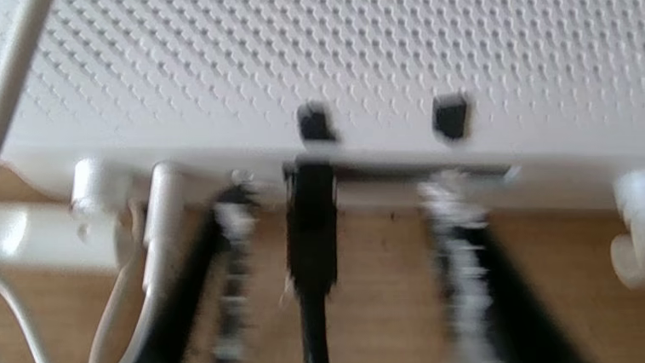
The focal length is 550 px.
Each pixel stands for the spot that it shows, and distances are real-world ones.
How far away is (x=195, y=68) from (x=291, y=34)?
2.5 cm

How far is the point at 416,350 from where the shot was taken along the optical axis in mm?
145

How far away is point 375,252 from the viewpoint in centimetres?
15.7

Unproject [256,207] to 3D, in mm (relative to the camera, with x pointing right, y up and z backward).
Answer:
(-19, -8, -160)

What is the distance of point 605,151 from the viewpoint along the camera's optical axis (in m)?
0.128

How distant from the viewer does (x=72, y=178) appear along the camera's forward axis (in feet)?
0.468

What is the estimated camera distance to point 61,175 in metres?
0.143

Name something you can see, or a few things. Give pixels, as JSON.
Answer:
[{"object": "ethernet cable", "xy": [312, 251]}]

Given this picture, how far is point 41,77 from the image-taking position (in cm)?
13.4

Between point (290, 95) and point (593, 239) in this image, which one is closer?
point (290, 95)

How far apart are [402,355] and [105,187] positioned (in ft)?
0.287

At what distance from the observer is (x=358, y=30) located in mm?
138

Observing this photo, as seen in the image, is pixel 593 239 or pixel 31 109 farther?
pixel 593 239

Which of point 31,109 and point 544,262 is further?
point 544,262

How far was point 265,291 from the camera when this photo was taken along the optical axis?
5.95 inches

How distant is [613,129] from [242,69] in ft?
0.283

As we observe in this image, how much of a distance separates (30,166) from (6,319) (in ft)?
0.145

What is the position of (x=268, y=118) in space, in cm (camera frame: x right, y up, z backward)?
(-1.3, 1.4, -12.9)
